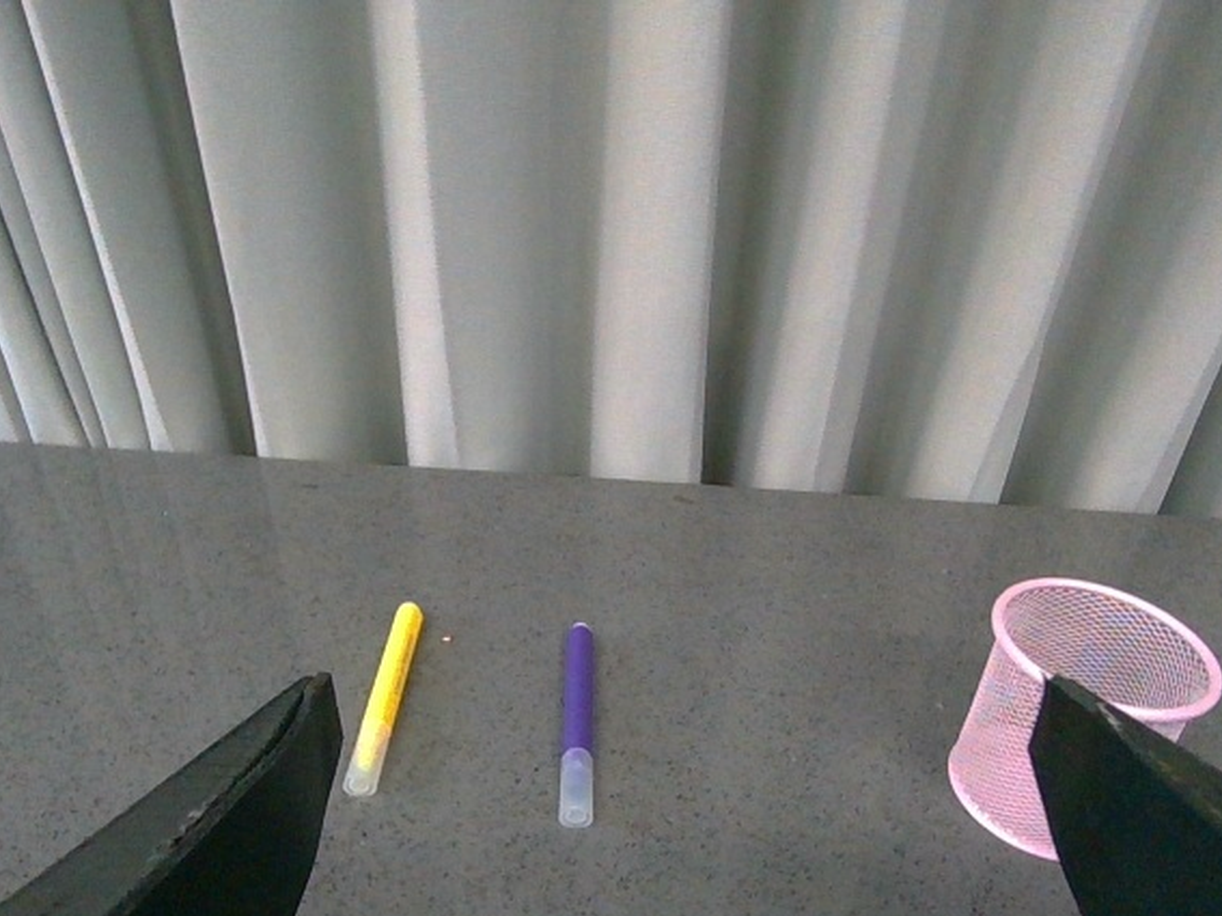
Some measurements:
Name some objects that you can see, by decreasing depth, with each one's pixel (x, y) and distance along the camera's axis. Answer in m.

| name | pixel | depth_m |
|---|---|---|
| purple marker | [576, 759] | 0.411 |
| yellow marker | [363, 776] | 0.406 |
| pink mesh pen holder | [1121, 647] | 0.390 |

